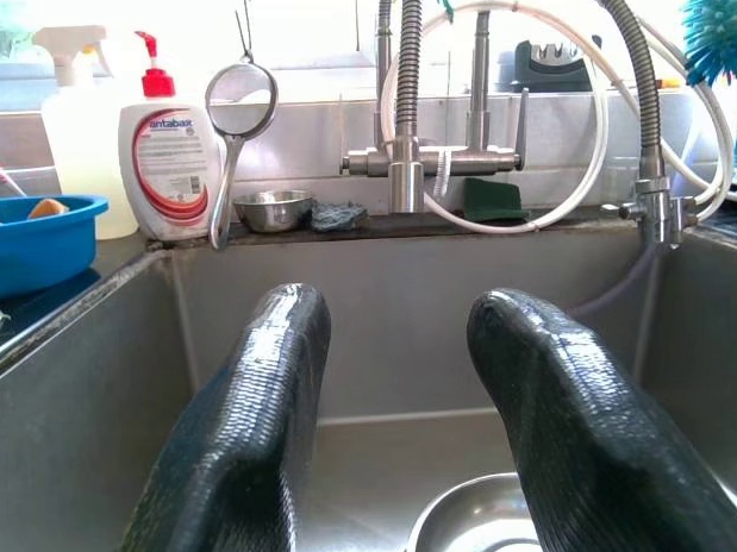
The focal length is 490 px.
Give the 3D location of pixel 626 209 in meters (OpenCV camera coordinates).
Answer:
(0.201, -0.051, 0.369)

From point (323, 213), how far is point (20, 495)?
32.6 centimetres

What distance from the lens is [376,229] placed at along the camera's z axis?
0.493m

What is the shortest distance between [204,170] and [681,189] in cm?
47.2

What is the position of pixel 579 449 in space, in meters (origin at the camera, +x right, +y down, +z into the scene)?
(0.027, 0.022, 0.060)

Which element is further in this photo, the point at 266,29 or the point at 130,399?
the point at 266,29

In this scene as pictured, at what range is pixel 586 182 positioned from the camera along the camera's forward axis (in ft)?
1.647

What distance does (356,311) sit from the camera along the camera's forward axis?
1.670 feet

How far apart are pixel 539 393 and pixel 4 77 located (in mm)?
695

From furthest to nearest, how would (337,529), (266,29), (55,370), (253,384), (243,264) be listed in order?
(266,29), (243,264), (337,529), (55,370), (253,384)

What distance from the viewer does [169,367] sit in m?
0.460

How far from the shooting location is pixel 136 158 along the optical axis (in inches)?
17.70

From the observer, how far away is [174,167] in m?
0.456

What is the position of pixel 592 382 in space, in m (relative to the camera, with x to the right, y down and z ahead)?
(0.029, 0.014, 0.062)

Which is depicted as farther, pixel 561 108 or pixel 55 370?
pixel 561 108

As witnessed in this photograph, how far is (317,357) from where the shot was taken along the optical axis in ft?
0.278

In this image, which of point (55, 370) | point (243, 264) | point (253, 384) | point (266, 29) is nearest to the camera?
point (253, 384)

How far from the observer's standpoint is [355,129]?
0.508m

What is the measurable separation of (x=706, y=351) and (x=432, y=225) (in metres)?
0.283

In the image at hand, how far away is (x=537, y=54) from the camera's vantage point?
0.537m

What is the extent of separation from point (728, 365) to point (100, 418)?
1.677ft

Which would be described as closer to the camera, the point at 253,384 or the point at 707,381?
the point at 253,384

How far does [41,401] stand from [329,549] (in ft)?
0.835
